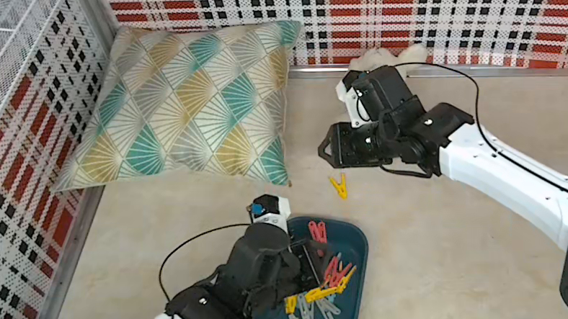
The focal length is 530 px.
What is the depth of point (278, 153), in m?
0.956
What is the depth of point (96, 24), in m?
1.120
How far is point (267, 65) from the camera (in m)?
1.063
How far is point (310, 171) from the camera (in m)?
1.068
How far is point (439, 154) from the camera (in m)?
0.625
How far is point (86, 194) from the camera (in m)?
1.087
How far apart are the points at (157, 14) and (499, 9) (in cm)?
75.9
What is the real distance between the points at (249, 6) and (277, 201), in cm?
54.9
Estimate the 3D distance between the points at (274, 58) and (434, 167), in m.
0.548
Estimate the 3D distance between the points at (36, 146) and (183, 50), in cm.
31.2
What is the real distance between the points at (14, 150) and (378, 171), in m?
0.644
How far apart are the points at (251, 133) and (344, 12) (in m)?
0.388
